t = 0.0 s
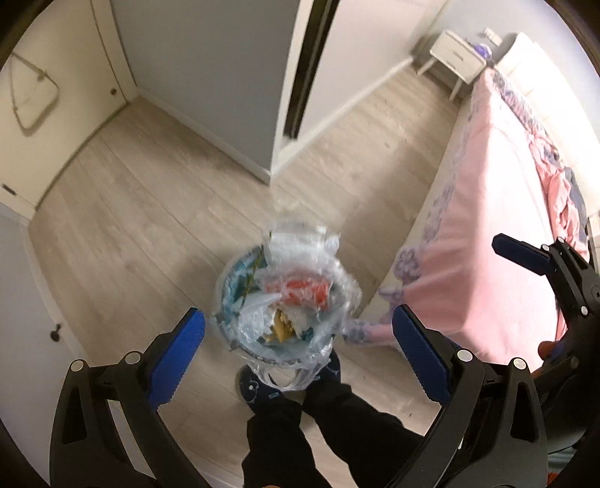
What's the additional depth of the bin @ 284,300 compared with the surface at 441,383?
around 36.9 cm
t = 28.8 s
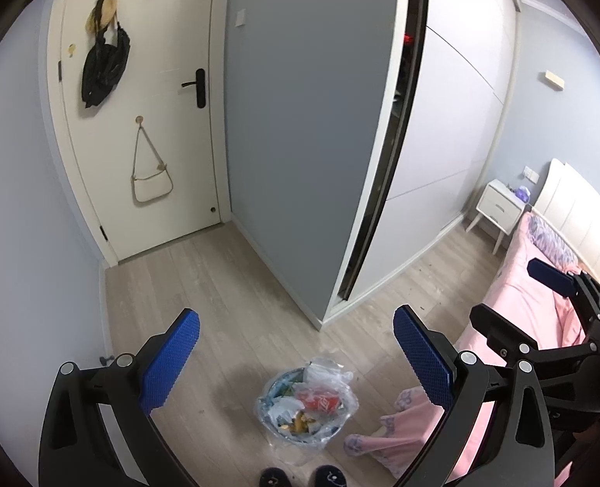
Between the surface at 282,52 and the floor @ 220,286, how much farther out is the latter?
around 59.3 cm
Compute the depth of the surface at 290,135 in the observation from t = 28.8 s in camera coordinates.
around 77.8 cm
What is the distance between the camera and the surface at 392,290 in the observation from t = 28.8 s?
around 130.9 cm
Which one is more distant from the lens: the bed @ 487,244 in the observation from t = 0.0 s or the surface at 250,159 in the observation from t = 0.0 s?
the surface at 250,159 in the observation from t = 0.0 s
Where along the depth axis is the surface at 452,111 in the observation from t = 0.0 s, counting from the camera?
around 128.9 cm
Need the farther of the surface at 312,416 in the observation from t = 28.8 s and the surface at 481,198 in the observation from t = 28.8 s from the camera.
the surface at 481,198 in the observation from t = 28.8 s
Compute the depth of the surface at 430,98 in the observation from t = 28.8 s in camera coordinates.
around 56.4 cm
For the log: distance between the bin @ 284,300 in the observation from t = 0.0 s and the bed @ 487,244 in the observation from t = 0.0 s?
around 42.5 cm
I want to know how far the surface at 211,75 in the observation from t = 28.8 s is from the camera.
around 93.7 cm
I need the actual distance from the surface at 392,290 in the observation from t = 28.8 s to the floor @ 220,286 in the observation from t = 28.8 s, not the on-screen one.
around 96.0 cm
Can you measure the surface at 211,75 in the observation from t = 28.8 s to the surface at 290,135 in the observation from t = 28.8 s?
around 64.9 cm
